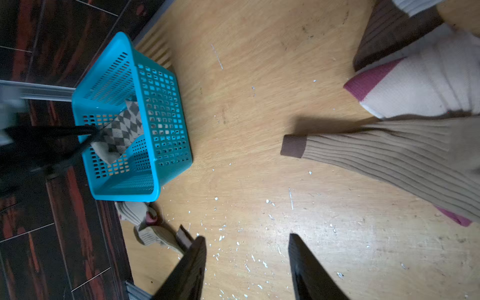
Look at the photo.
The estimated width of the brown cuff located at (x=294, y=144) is 28 mm.
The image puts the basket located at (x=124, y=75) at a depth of 365 mm.
